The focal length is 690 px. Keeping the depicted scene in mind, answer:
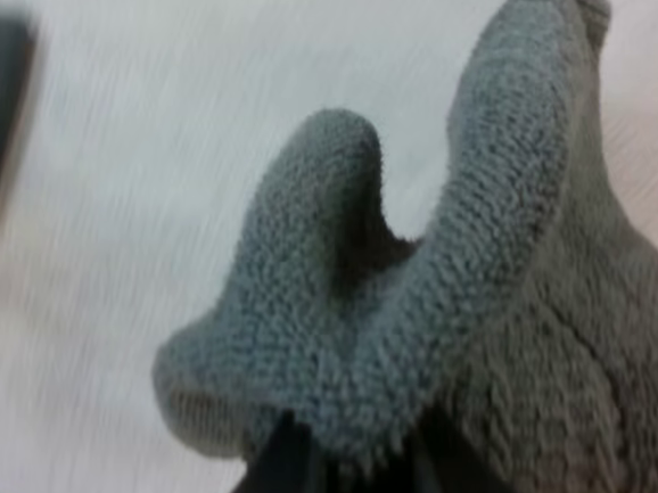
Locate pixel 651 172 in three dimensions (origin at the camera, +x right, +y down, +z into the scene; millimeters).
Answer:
(173, -40, 378)

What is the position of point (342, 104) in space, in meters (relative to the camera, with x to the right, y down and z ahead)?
(0.008, -0.089, 0.435)

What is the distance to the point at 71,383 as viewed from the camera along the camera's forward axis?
1.595 ft

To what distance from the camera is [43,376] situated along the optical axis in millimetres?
493

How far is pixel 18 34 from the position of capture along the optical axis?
0.49 metres

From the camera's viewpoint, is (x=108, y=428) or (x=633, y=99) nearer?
(x=633, y=99)

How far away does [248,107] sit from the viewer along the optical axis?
1.496 ft

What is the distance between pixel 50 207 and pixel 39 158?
38 millimetres

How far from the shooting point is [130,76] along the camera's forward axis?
0.49 meters

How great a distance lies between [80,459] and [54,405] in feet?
0.14

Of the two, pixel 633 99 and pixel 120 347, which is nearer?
pixel 633 99

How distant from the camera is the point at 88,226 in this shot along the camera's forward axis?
0.49 metres

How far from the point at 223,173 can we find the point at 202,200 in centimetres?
2.4

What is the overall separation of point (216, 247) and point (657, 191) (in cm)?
26.4

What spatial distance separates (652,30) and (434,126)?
127 mm

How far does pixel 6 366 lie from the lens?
0.50 metres

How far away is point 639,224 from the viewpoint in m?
0.38

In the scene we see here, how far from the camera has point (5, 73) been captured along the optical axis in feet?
1.63

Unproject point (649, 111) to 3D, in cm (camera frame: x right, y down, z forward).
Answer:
(17.3, -7.3, 38.0)

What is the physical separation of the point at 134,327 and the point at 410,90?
0.789 feet
